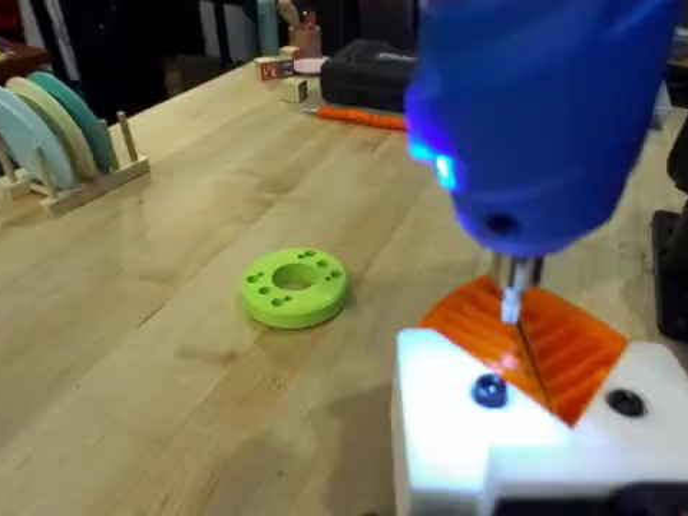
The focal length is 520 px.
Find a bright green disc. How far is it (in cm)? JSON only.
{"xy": [295, 280], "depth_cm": 45.1}
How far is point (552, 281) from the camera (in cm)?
47.1
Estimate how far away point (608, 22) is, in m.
0.078
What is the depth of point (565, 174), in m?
0.090
